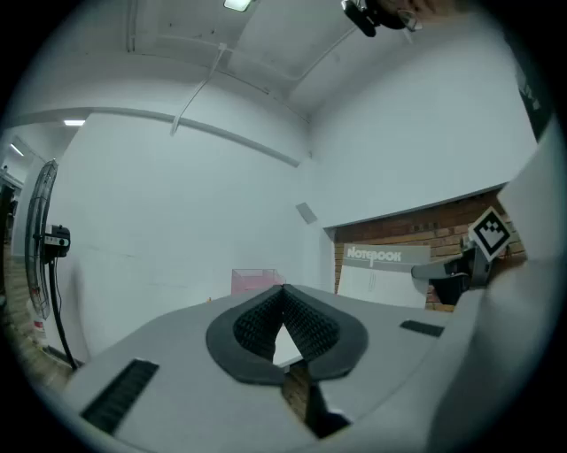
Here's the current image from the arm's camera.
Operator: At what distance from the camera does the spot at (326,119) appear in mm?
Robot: 1315 millimetres
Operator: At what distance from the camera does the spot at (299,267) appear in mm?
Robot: 1178 millimetres
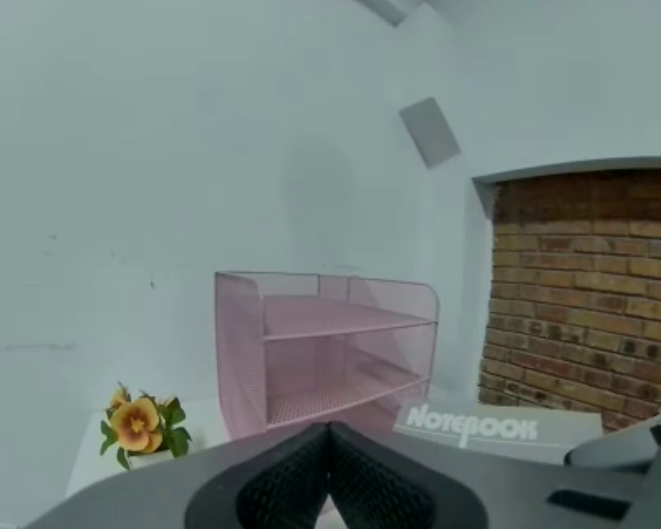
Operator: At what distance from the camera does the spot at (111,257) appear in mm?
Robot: 375 millimetres
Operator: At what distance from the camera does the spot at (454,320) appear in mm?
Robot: 753 millimetres
